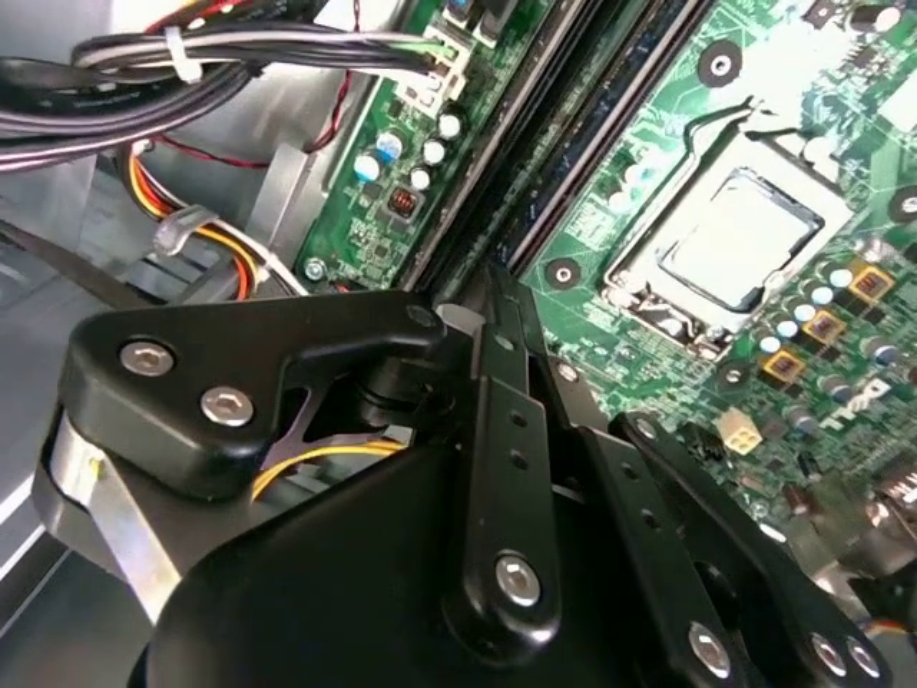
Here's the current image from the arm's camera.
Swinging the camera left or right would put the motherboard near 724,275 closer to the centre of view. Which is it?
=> right
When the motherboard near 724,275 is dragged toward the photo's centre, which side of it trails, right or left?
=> right
